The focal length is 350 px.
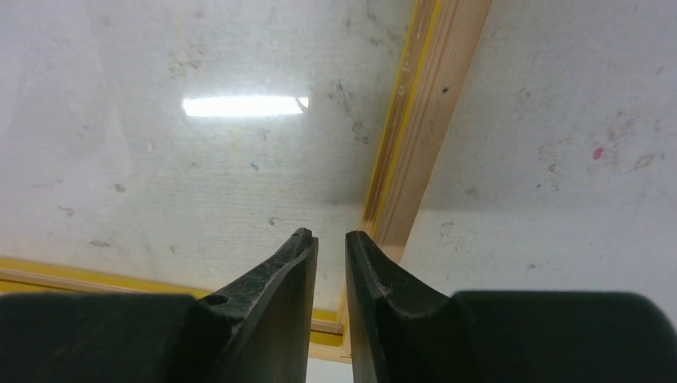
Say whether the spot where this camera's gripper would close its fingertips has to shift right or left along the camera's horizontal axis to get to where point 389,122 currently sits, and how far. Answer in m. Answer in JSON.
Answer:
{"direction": "right", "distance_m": 0.025}

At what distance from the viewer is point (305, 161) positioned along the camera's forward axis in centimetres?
15.7

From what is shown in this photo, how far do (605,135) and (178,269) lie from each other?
0.724 feet

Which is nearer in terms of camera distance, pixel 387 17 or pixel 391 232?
pixel 387 17

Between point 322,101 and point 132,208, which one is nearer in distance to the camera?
point 322,101

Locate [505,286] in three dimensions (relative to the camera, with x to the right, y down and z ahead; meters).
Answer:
(0.094, 0.053, 0.191)

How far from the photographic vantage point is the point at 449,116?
0.133 metres

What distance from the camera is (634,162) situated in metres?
0.147

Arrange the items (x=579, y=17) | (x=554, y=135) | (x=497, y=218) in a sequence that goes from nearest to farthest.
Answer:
1. (x=579, y=17)
2. (x=554, y=135)
3. (x=497, y=218)

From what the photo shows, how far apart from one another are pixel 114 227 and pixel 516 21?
0.685ft

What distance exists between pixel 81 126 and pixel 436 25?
155 mm

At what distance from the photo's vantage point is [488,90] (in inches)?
5.31

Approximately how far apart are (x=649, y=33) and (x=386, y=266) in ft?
0.413

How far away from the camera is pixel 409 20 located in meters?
0.123

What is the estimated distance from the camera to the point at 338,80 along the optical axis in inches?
5.36

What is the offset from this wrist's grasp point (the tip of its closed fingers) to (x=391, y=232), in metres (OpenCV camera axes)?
(0.030, 0.002, 0.018)

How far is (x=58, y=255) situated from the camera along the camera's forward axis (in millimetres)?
199

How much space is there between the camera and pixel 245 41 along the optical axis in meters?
0.130

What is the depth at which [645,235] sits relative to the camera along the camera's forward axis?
0.167m

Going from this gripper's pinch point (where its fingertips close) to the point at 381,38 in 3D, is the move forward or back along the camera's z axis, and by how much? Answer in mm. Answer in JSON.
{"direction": "back", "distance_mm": 22}

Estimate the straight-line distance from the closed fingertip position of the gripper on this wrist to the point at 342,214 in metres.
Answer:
0.023

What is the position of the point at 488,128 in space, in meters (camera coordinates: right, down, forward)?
(0.063, -0.026, 0.143)

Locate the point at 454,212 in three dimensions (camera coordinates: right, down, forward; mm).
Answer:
(57, 10, 167)

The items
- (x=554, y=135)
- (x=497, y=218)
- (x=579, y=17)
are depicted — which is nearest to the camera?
(x=579, y=17)

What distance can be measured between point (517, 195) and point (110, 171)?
0.193 metres

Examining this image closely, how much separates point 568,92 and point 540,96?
0.034 feet

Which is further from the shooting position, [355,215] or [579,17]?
[355,215]
